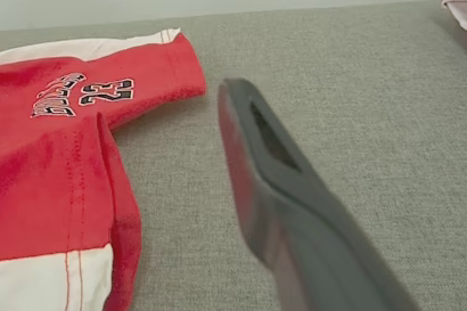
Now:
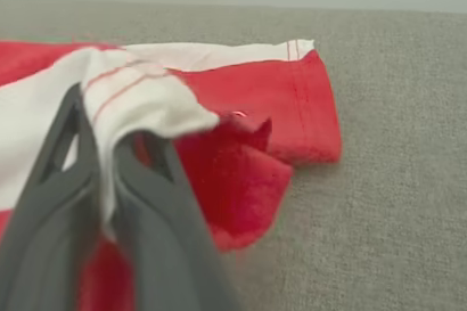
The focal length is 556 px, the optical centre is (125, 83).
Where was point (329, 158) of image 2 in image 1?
[198, 94]
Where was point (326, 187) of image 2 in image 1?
[195, 121]
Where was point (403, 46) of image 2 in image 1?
[245, 30]
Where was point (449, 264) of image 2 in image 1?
hidden
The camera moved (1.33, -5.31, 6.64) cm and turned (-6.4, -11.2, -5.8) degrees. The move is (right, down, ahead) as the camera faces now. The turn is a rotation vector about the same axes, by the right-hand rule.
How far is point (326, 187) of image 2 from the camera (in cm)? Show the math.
Match in image 1: (195, 121)
Lens distortion: small
Corrected for the turn = (195, 121) rotated by (6.4, 11.2, 5.8) degrees = (308, 72)
Disparity in y = 72 - 187 = -115 px
Pixels from centre = 72 - 83 = -11 px
Depth = (focal length × move down - pixels from centre × move ahead) / disparity = (556 × (-5.31) - (-11) × 6.64) / (-115) = (-2952.36 - (-73.04)) / (-115) = -2879.32 / (-115) = 25.0 cm
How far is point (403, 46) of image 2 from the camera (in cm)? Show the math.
Match in image 1: (245, 30)
Lens distortion: small
Corrected for the turn = (245, 30) rotated by (6.4, 11.2, 5.8) degrees = (377, -20)
Disparity in y = -20 - 46 = -66 px
Pixels from centre = -20 - 83 = -103 px
Depth = (focal length × move down - pixels from centre × move ahead) / disparity = (556 × (-5.31) - (-103) × 6.64) / (-66) = (-2952.36 - (-683.92)) / (-66) = -2268.44 / (-66) = 34.4 cm
